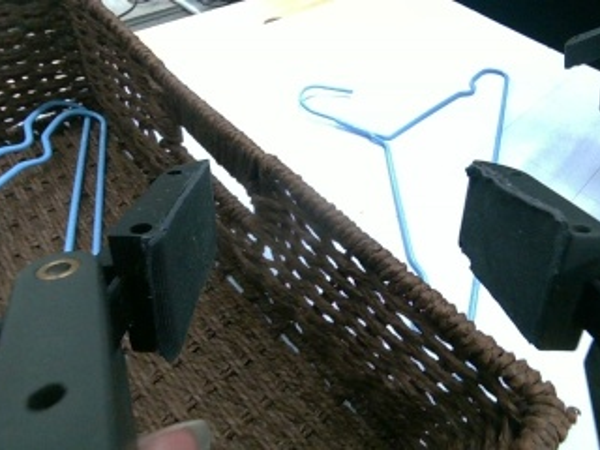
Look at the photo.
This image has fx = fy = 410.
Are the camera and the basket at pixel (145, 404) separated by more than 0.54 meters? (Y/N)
N.
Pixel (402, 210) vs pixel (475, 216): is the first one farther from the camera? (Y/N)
Y.
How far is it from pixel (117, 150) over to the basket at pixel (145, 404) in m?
0.203 meters.
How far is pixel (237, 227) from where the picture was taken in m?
0.237 meters.
